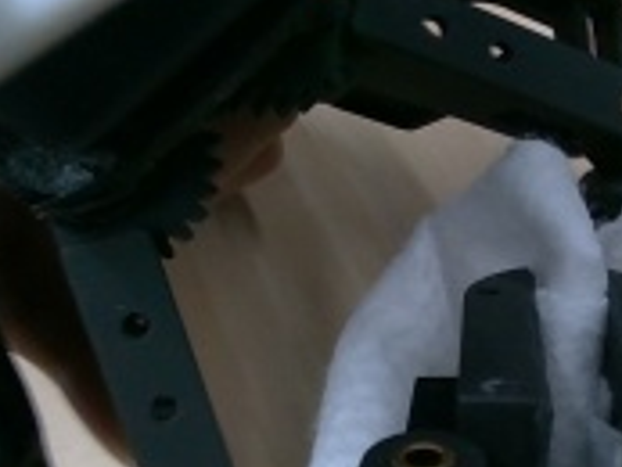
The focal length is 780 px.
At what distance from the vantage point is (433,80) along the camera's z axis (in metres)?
0.106

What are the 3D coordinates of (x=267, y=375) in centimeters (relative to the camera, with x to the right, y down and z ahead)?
(-0.8, 2.9, 16.6)

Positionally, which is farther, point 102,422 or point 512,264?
point 102,422

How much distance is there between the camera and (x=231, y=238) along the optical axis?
0.191 meters

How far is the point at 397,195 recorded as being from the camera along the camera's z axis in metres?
0.186

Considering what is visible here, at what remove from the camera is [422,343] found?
9.1cm

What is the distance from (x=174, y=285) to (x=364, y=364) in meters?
0.102

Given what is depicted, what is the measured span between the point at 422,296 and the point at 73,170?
4.1 cm

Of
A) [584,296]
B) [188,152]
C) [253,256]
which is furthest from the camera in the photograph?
[253,256]

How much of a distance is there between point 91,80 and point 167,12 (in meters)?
0.010

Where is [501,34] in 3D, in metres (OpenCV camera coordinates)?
(0.026, -0.027, 0.105)

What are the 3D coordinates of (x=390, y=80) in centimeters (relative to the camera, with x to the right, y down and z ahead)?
(1.1, -2.1, 10.8)

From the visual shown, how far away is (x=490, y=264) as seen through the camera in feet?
0.292

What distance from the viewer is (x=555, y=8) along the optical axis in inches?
4.64

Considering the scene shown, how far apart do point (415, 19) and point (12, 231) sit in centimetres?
5.4

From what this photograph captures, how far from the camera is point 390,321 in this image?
0.094m

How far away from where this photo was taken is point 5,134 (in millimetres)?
90

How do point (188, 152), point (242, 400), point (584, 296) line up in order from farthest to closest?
point (242, 400)
point (188, 152)
point (584, 296)

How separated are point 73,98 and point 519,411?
5.5cm

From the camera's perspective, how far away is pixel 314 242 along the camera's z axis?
7.26 inches

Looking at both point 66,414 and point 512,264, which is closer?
point 512,264

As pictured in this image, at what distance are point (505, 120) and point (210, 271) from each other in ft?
0.304

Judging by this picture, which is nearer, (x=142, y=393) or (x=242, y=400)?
(x=142, y=393)
